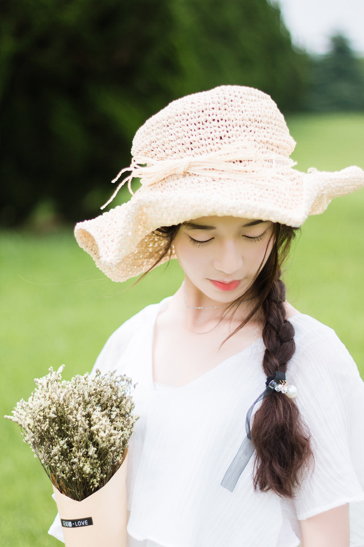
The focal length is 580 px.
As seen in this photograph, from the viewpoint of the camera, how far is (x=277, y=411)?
1433mm

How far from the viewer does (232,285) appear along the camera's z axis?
5.05ft

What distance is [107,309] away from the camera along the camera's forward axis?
256 inches

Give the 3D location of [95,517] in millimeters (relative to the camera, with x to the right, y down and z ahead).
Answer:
(-210, 593, 1415)

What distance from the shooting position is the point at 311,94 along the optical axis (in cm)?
2727

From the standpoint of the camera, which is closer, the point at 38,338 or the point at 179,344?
the point at 179,344

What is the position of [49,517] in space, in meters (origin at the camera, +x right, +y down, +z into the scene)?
(-0.74, 1.35, 3.24)

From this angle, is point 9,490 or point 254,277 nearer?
point 254,277

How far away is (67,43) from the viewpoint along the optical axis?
7902 millimetres

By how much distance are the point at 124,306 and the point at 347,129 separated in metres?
18.0

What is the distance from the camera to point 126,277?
1854 mm

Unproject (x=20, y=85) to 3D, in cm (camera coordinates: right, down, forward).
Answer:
(-232, -270, 837)

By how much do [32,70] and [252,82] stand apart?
12.2m

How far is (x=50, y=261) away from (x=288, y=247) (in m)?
6.79

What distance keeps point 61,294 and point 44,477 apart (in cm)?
368

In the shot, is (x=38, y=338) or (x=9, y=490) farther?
(x=38, y=338)

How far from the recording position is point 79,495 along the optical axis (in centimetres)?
139

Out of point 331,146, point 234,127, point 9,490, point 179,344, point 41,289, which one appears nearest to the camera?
point 234,127

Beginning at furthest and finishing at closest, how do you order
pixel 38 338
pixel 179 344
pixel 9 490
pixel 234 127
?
1. pixel 38 338
2. pixel 9 490
3. pixel 179 344
4. pixel 234 127

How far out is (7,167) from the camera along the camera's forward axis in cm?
884

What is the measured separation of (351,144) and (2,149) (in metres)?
14.7

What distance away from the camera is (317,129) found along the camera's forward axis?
23016 millimetres

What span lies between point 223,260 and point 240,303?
30 cm
